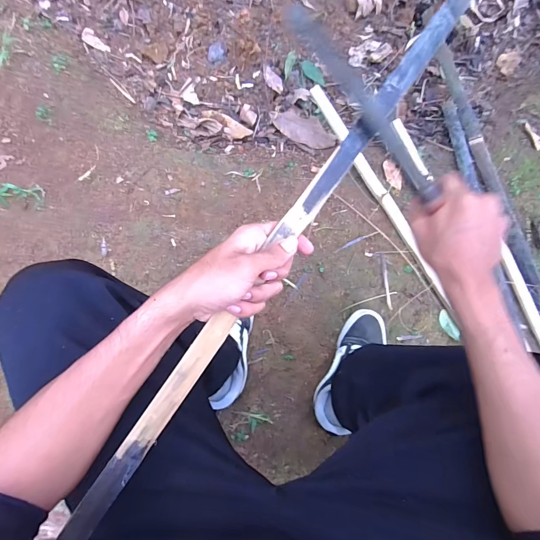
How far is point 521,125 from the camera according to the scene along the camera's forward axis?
878 millimetres

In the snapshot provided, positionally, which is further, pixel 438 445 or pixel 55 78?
pixel 55 78

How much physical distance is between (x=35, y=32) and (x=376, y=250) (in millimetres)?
1089

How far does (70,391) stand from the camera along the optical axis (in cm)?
29.2

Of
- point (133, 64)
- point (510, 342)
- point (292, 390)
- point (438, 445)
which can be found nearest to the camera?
point (510, 342)

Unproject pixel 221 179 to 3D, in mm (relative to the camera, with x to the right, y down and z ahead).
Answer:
(-125, -227, 861)

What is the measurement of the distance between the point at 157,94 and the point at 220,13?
0.938ft

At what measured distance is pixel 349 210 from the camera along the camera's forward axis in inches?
33.44

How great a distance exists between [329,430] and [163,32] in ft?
3.75

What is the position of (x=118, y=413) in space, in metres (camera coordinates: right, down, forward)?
(-0.143, 0.135, 0.315)

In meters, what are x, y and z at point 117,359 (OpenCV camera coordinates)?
(-0.137, 0.081, 0.300)

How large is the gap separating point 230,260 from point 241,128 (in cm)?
73.2

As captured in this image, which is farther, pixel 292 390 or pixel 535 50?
pixel 535 50

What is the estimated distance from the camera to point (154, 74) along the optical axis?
3.188 feet

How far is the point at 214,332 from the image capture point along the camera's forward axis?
323 mm

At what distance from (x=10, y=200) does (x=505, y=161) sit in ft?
3.99

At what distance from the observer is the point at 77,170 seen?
0.84 m

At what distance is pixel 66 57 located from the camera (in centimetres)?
92.5

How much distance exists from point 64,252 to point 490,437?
0.89 metres

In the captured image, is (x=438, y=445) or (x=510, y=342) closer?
(x=510, y=342)

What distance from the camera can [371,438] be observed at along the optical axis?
16.50 inches

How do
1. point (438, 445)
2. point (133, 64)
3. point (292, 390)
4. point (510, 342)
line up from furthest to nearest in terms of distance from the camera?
point (133, 64)
point (292, 390)
point (438, 445)
point (510, 342)

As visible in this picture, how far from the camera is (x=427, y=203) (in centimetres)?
36.2
